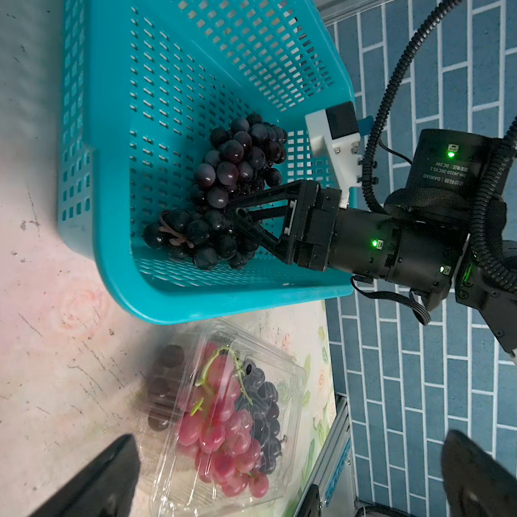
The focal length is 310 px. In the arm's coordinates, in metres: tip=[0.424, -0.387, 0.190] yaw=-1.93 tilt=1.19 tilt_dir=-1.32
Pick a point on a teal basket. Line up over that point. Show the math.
Teal basket: at (98, 156)
Going straight down, the gripper lands at: (11, 371)
Offset right in the image ≈ -0.023 m, after correcting for the viewing angle (in raw pixels, the point is right of the landing spot)
Offset up in the image ≈ 0.086 m
Image right, in the arm's axes = (cos(yaw), sin(yaw)) = (cos(-1.93), sin(-1.93)) = (-0.352, -0.936)
Image up, in the arm's axes = (-sin(yaw), cos(yaw)) = (0.936, -0.352)
Move = offset right × image right + offset up × image up = -0.023 × (-0.352, -0.936) + 0.086 × (0.936, -0.352) = (0.089, -0.009) m
Goal = tip + move = (0.424, -0.387) + (0.089, -0.009) = (0.513, -0.396) m
Distance to move = √(0.089² + (-0.009)²) = 0.089 m
Lined up to begin with (within 0.02 m)? 0.089 ≥ 0.02, so no
